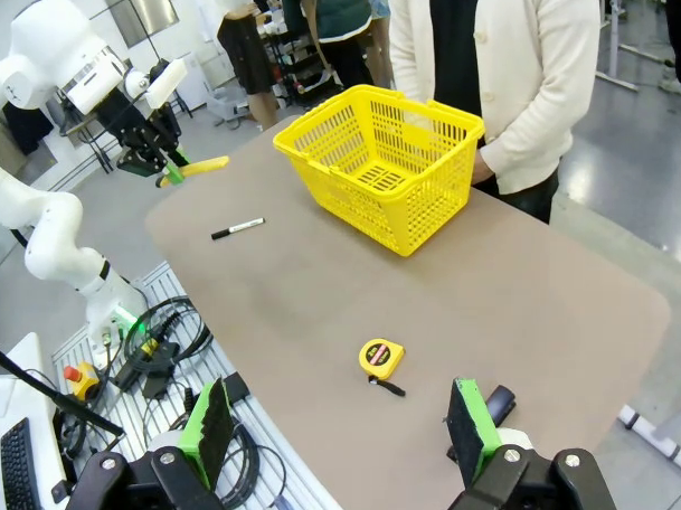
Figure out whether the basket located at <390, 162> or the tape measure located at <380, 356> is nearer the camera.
It looks like the tape measure is nearer.
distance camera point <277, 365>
Looks like 0.665 m.
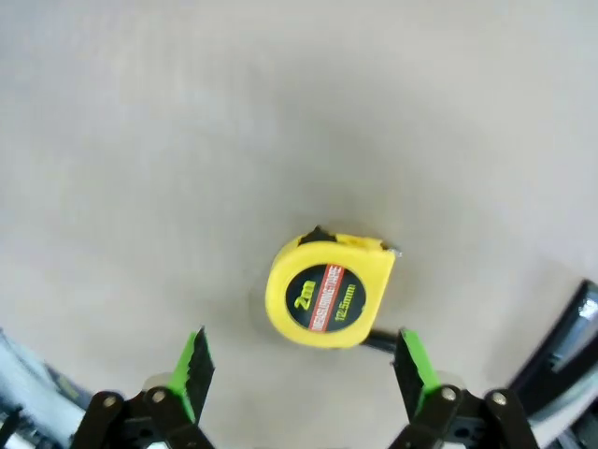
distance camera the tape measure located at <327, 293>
Looks like 0.158 m.
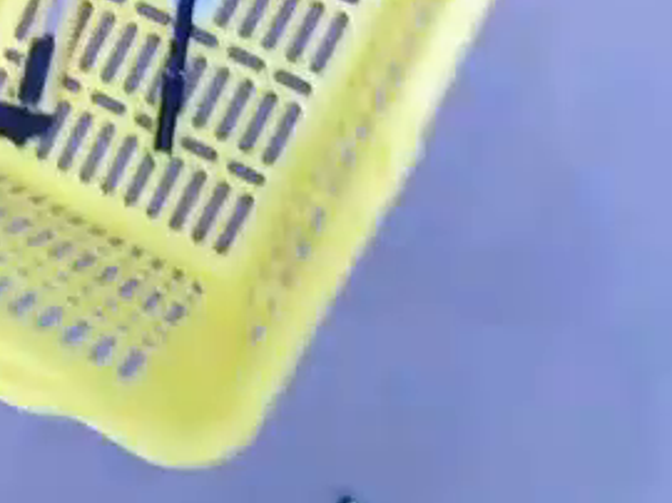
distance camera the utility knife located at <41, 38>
Looks like 0.444 m.
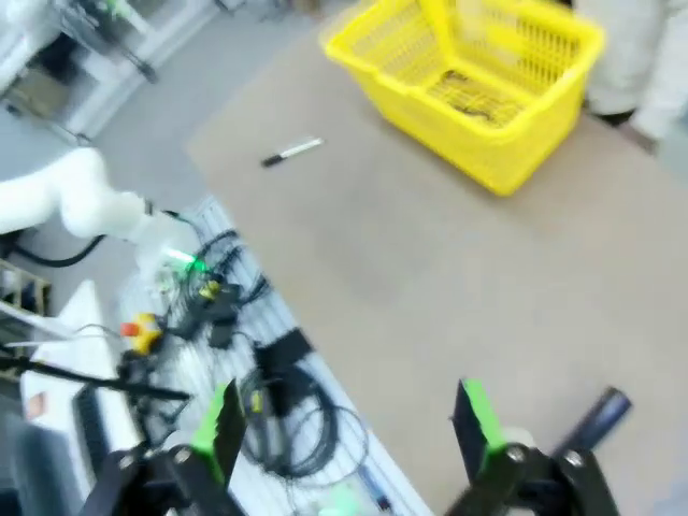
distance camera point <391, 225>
Looks like 0.600 m.
